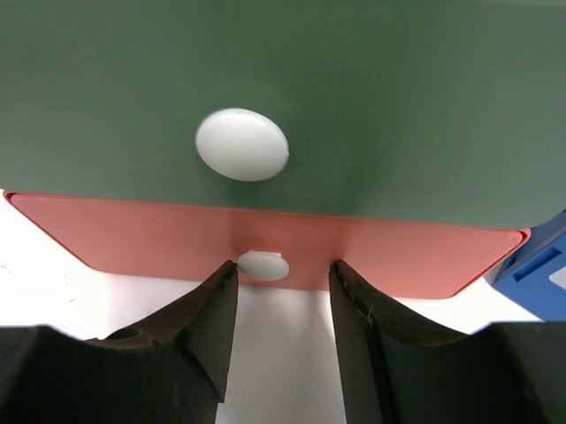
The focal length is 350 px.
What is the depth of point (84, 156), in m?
0.10
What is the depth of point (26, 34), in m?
0.07
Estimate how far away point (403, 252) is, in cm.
13.2
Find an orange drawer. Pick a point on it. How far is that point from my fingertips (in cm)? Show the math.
Where the fingertips would meet: at (282, 269), depth ≈ 14.9 cm
Orange drawer: at (133, 238), depth ≈ 13.9 cm
Ahead = object depth - fingertip depth = 13.9 - 14.9 = -1.0 cm
Right of the fingertips ≈ -6.0 cm
Down from the fingertips ≈ -1.3 cm
Total distance = √(ahead² + right² + down²) = √((-1.0)² + (-6.0)² + (-1.3)²) = 6.2 cm
